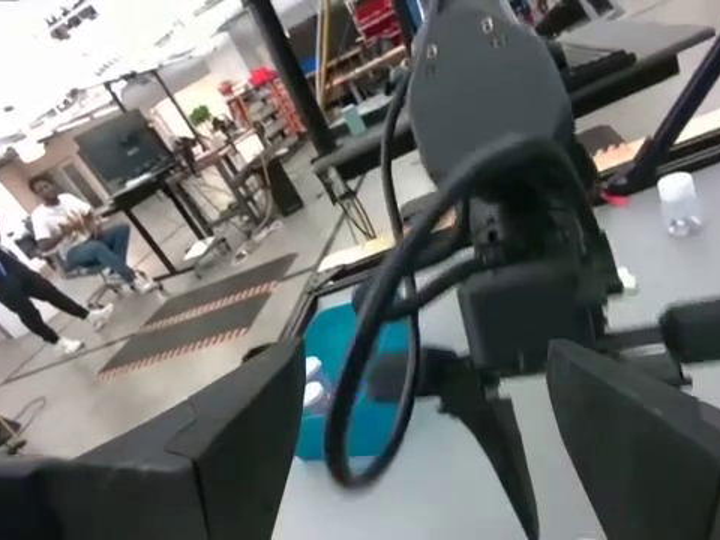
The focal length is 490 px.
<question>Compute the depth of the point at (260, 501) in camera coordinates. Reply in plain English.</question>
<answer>About 0.08 m.</answer>
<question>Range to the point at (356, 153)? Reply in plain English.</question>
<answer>Roughly 1.02 m from the viewpoint.</answer>
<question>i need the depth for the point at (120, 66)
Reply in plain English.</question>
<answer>The camera is 4.56 m from the point at (120, 66).</answer>
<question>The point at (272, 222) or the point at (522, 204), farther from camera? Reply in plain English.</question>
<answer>That would be the point at (272, 222).</answer>
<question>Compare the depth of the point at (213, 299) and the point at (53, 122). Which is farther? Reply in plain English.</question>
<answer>The point at (53, 122) is deeper.</answer>
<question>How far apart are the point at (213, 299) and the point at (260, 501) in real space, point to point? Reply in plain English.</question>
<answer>About 3.85 m, straight-line.</answer>
